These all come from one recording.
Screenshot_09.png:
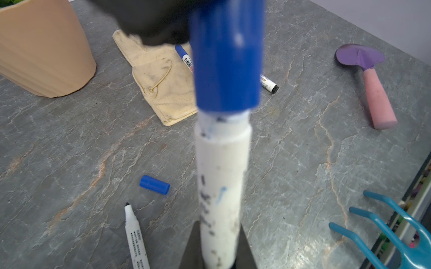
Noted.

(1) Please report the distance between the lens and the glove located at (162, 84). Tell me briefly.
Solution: It's roughly 28.3 cm from the lens.
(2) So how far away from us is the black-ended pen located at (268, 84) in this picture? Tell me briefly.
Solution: About 28.4 cm.
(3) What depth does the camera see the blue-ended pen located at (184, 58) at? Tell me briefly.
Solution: Roughly 29.7 cm.
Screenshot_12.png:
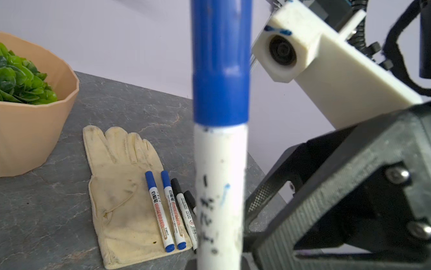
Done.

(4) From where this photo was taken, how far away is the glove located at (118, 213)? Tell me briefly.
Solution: About 31.0 cm from the camera.
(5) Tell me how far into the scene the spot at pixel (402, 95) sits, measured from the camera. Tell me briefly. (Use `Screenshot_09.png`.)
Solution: Close to 30.4 cm.
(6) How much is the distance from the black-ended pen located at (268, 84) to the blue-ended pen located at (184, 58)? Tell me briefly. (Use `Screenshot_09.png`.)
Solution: I get 15.2 cm.
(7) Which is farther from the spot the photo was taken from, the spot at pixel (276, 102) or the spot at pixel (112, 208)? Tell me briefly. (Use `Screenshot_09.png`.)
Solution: The spot at pixel (276, 102).
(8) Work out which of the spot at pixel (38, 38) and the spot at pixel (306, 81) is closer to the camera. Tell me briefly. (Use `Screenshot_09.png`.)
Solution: The spot at pixel (38, 38), I think.
